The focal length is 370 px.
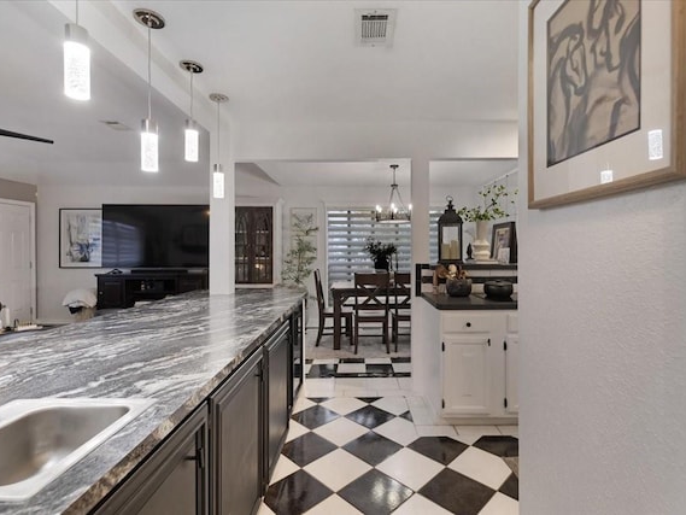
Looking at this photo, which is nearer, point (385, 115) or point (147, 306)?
point (147, 306)

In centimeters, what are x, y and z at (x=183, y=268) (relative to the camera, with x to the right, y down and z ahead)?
(-253, 17, 600)

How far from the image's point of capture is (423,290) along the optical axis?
3.35 m

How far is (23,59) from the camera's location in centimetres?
242

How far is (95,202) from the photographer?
6253 mm

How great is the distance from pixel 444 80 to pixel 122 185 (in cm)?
565

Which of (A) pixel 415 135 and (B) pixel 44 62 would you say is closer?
(B) pixel 44 62

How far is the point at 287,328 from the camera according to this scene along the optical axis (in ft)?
7.99

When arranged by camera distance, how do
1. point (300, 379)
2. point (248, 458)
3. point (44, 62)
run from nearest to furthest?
point (248, 458), point (44, 62), point (300, 379)

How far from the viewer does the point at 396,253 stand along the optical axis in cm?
626

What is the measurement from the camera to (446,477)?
6.88 ft

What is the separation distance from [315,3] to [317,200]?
4560mm

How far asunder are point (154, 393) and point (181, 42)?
1939mm

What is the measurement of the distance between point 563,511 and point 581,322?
0.45 metres

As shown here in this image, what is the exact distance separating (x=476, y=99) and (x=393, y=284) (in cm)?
251

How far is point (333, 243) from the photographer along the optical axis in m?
6.36

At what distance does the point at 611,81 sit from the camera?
2.11 feet

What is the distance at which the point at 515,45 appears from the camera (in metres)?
2.11

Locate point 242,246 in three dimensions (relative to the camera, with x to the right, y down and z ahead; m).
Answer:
(-1.58, -0.17, 5.96)

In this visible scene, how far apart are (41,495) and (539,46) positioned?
54.8 inches

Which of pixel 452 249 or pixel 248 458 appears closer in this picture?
pixel 248 458

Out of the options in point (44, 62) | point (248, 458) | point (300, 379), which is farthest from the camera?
point (300, 379)

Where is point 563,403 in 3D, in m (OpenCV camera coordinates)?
(0.51, 0.34, 0.84)
